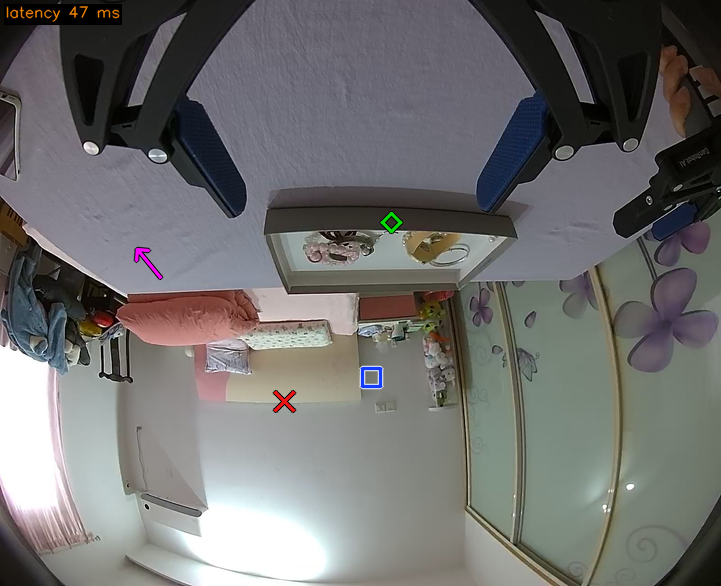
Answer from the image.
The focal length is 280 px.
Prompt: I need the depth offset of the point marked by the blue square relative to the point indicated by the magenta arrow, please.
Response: approx. 1915 millimeters

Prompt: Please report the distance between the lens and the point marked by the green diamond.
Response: approx. 305 millimeters

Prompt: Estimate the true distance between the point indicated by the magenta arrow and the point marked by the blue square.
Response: approx. 2110 millimeters

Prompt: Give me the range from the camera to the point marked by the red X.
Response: approx. 2092 millimeters

